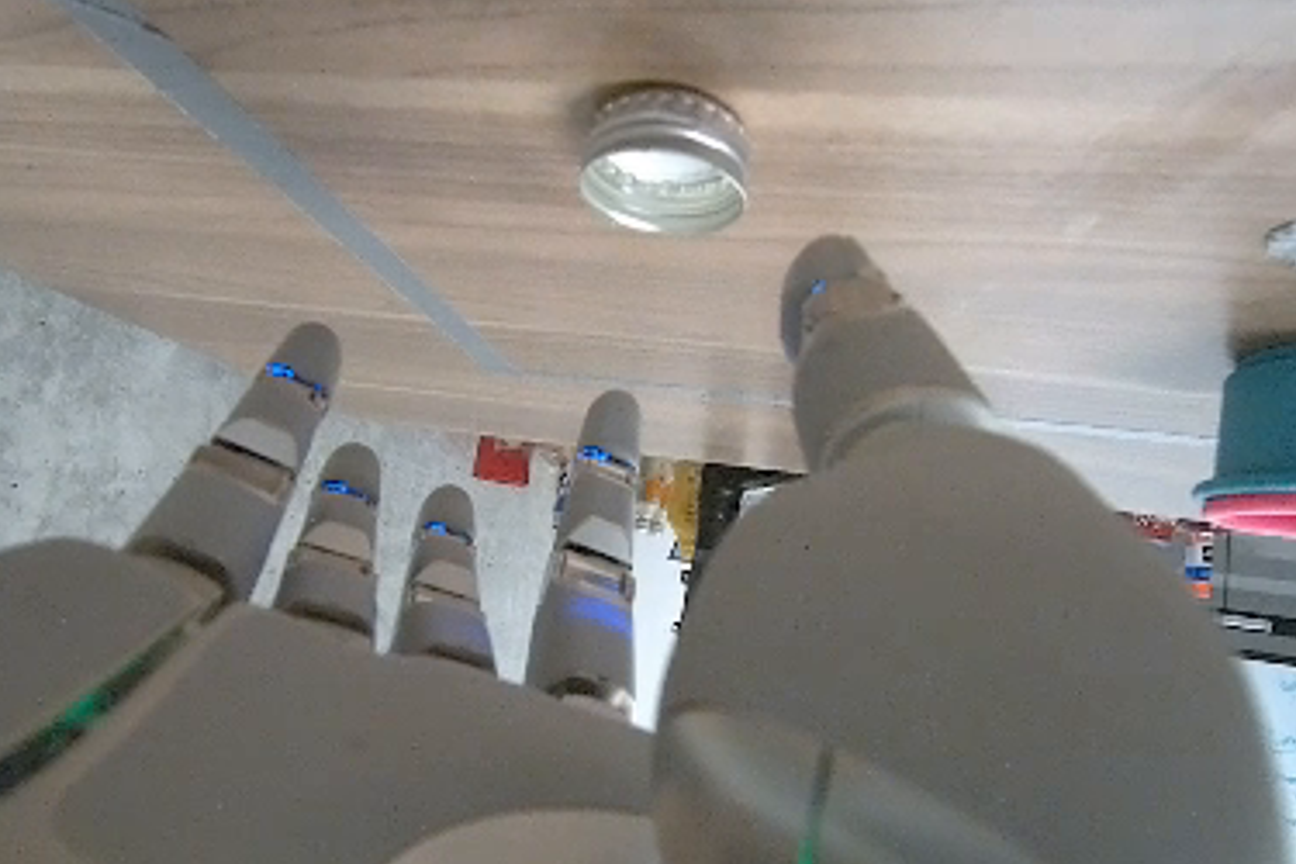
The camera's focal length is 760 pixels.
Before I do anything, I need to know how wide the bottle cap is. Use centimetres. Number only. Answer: 3.6
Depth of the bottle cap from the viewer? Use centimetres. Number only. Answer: 16.4
